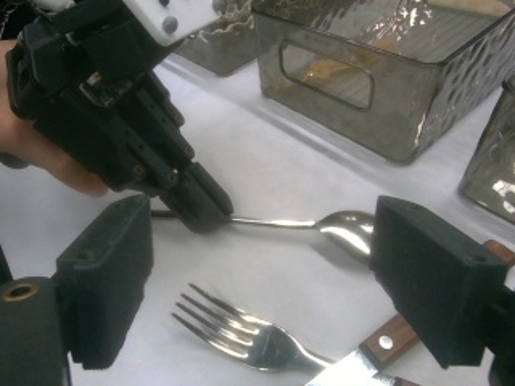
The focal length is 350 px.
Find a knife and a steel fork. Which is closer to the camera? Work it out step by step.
Knife: at (370, 356), depth ≈ 15.5 cm
Steel fork: at (250, 338), depth ≈ 17.6 cm
Comparison: 15.5 < 17.6
Closer to the camera: knife
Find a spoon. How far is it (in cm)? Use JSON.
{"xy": [345, 225], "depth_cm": 20.3}
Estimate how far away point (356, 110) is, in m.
0.242
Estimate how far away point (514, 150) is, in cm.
17.6
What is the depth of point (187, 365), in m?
0.173
